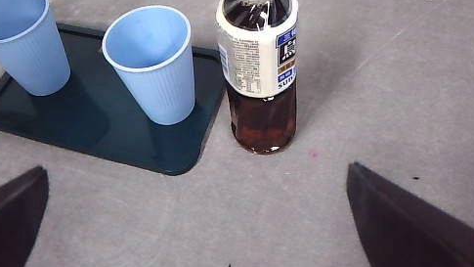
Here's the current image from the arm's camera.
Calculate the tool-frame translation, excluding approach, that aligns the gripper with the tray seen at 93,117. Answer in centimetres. 11.4 to the left, then 14.8 down
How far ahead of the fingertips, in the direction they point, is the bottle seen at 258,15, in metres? 0.194
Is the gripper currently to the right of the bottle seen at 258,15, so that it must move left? No
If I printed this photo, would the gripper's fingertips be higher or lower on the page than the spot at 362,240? Higher
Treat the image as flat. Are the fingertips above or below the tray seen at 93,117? Below
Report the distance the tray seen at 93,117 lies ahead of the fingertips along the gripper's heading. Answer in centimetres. 32.7
